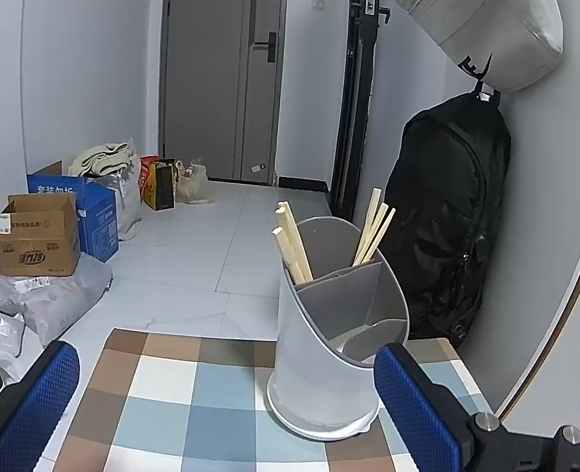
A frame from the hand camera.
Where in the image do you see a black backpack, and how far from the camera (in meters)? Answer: (448,223), 0.47 m
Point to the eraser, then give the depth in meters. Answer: Eraser not found
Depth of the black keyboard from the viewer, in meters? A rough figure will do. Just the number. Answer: Not in view
